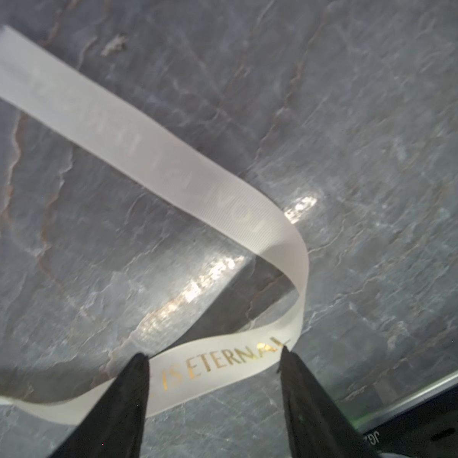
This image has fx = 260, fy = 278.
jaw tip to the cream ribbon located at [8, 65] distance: 13.3cm
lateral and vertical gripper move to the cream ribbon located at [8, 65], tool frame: left by 7.8cm, up by 9.3cm
